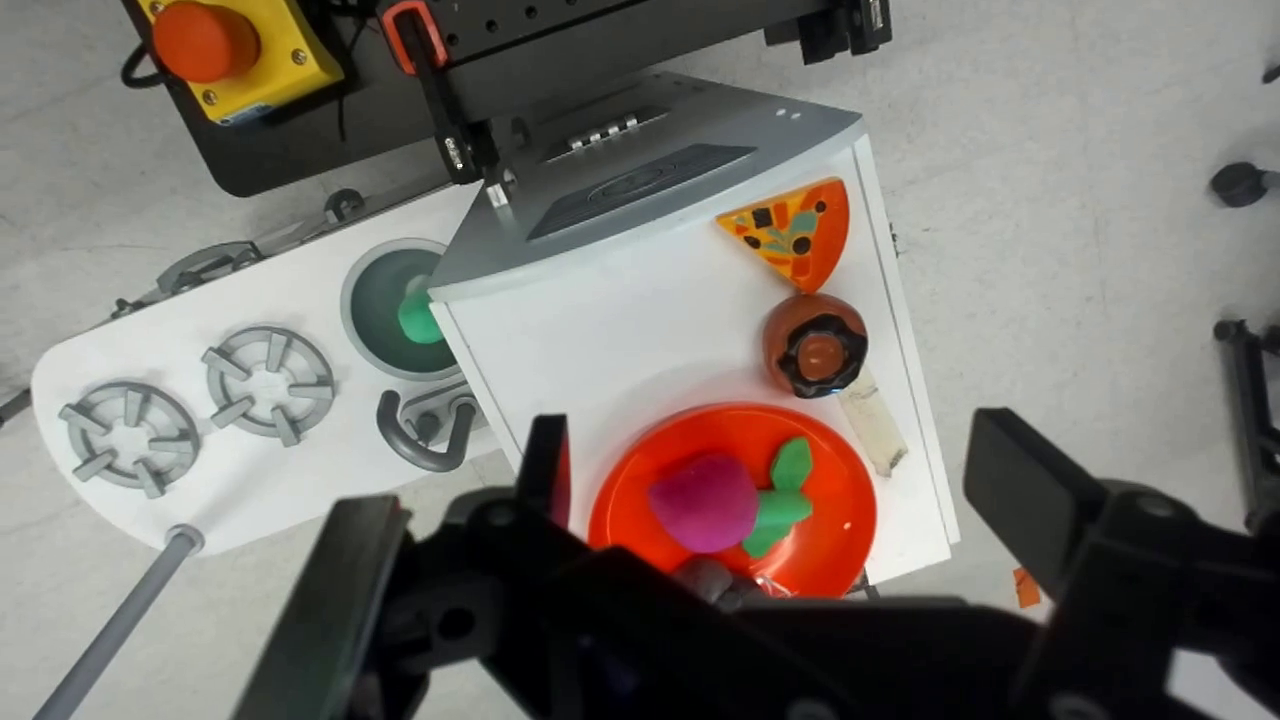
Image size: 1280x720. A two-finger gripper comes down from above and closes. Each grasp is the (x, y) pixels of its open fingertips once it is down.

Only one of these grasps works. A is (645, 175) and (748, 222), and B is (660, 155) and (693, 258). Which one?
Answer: B

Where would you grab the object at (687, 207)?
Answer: [[634, 193], [655, 247]]

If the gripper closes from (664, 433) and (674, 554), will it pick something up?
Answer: Yes

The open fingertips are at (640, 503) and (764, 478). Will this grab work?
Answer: Yes

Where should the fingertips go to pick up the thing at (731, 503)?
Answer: [[638, 510], [768, 474]]

